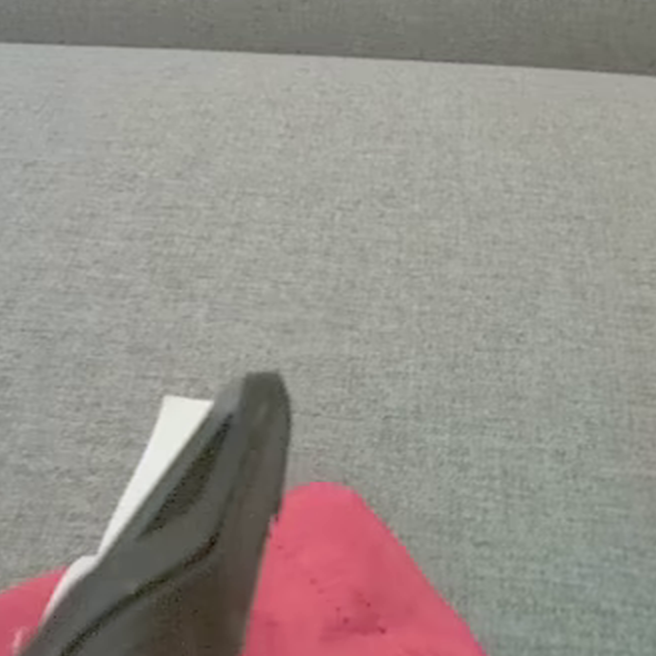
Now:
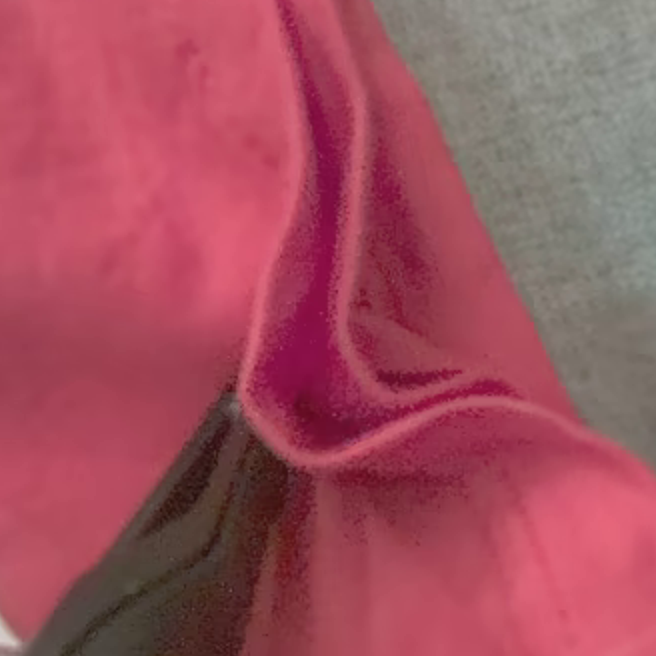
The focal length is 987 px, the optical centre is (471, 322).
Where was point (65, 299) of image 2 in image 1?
out of view
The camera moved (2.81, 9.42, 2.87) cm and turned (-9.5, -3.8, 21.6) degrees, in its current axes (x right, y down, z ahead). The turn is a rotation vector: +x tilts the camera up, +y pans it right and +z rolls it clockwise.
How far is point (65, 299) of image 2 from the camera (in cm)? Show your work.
Same point in image 1: out of view, so can't triangulate
Estimated depth ≈ 9.9 cm
